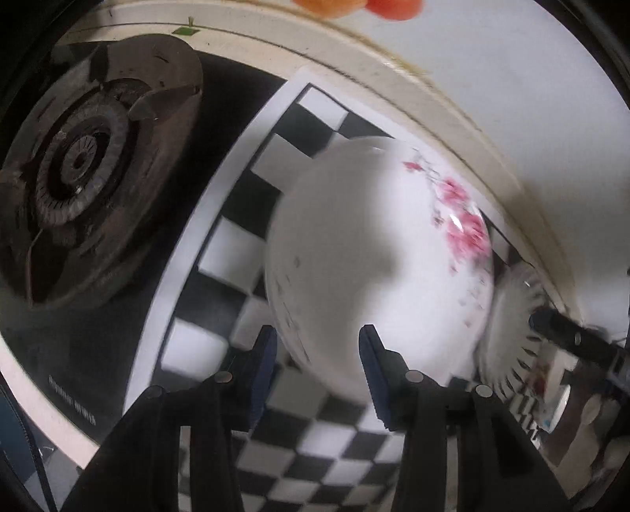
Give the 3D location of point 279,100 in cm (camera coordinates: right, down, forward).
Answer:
(-3.6, -16.0, 18.9)

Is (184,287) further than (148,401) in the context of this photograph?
Yes

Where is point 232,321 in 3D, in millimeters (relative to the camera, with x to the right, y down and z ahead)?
(-67, 43, 180)

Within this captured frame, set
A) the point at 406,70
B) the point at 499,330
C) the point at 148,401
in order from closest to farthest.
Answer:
the point at 148,401 < the point at 406,70 < the point at 499,330

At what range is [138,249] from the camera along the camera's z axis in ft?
0.503

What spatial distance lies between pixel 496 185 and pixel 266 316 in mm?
375

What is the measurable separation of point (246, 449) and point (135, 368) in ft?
0.431

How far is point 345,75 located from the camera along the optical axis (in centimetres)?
22.7

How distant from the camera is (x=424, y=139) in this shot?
252 mm

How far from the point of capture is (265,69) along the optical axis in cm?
19.7

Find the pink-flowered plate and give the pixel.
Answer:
[378,260]

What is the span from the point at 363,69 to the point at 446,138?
0.149m

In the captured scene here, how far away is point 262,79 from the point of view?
18.5 centimetres

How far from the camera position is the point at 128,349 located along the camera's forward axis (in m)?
0.153

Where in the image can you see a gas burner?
(78, 173)

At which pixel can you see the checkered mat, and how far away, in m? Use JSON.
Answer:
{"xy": [283, 453], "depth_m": 0.191}

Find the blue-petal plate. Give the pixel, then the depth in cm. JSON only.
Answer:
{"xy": [512, 334], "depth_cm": 28.3}

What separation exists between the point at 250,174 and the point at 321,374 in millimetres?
164

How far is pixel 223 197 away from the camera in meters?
0.173

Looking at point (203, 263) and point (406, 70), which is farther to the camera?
point (406, 70)

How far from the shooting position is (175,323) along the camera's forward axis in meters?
0.165
